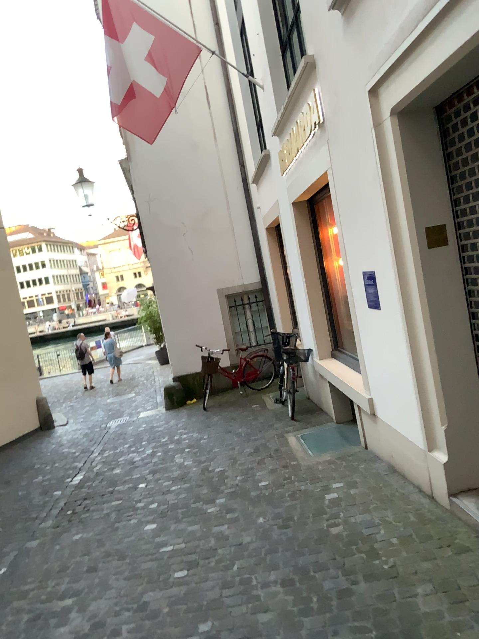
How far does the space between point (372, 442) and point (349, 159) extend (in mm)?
2389

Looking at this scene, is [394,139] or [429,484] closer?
[394,139]

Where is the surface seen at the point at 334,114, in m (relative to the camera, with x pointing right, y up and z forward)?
(0.70, 1.45, 3.91)

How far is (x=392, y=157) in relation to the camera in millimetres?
3098

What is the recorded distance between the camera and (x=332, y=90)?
12.8 ft

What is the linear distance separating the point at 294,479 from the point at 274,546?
1227 mm

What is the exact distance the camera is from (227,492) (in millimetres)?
4551

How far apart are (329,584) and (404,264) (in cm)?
183

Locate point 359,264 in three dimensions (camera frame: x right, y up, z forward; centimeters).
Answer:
(93, 37, 409)

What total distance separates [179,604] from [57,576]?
46.6 inches

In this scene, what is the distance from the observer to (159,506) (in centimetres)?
455

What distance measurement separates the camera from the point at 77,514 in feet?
15.8

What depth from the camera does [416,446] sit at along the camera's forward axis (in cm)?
354

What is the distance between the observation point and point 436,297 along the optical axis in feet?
10.2

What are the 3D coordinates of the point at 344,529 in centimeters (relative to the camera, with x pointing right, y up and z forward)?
(65, -133, 328)

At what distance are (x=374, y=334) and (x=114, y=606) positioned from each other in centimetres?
251

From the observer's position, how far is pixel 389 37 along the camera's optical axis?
8.75ft

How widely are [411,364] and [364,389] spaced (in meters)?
1.27

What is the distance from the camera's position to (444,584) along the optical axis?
2.47m
